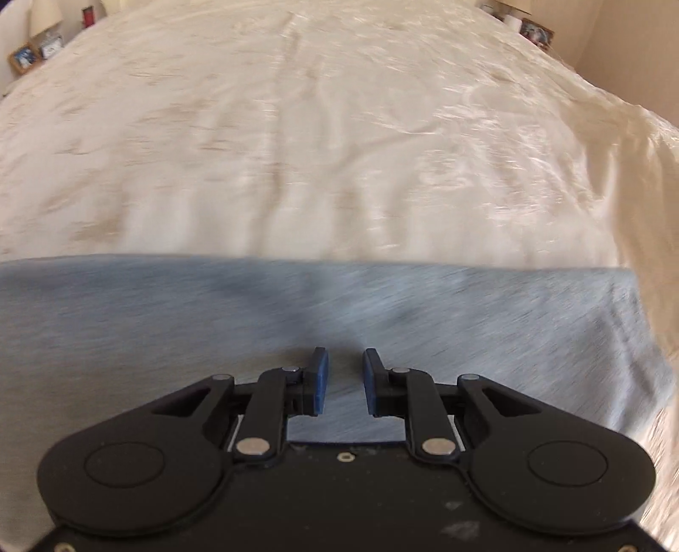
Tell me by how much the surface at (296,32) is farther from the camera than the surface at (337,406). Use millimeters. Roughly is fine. 284 mm farther.
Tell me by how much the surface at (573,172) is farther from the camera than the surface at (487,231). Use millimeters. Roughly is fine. 69 mm farther.
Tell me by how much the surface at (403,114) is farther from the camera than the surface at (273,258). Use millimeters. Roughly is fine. 106 mm farther.
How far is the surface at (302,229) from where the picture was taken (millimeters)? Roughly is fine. Around 195 mm.
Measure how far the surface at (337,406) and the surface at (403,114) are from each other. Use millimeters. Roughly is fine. 281 mm
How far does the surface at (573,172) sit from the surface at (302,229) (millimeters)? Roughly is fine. About 326 mm.
